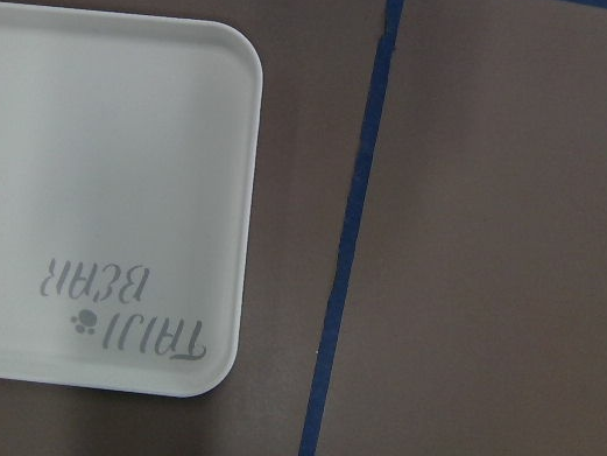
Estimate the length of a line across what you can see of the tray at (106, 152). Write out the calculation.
Physical size ≈ 22.8 cm
Opposite edges: (48, 382), (82, 10)
Size in pixels = √((82 - 48)² + (382 - 10)²) = 374 px
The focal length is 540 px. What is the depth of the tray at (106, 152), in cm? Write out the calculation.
Depth = focal length × physical size / size in pixels = 540 × 22.8 / 374 = 32.9 cm
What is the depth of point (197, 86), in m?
0.33
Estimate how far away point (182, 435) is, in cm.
33.7
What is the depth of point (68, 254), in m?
0.33
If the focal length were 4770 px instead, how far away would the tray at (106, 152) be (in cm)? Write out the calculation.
Depth = focal length × physical size / size in pixels = 4770 × 22.8 / 374 = 290.8 cm
